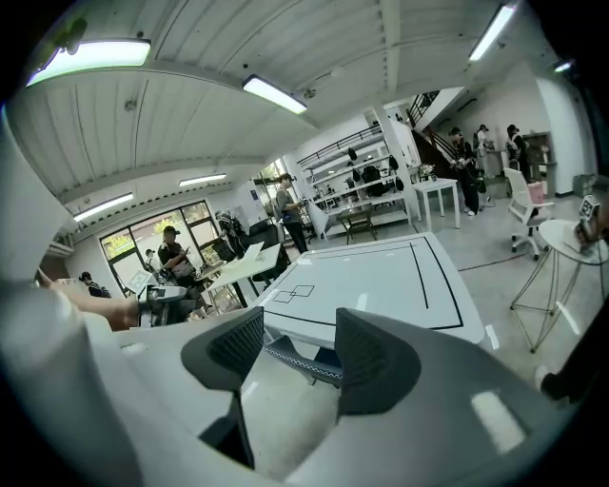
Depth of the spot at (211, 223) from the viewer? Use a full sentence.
From the viewpoint of this photo, the spot at (211, 223) is 4.83 m away.

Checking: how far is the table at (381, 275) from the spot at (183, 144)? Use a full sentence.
The actual distance between the table at (381, 275) and the spot at (183, 144) is close to 3.19 m.

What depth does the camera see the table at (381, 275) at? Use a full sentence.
Judging by eye, the table at (381, 275) is 0.49 m from the camera.

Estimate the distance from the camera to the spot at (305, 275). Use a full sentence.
The range from the camera to the spot at (305, 275) is 0.72 m.

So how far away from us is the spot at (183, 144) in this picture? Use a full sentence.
In camera coordinates, the spot at (183, 144) has a depth of 1.75 m.

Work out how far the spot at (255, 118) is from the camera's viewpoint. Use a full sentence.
Judging by eye, the spot at (255, 118) is 2.03 m from the camera.

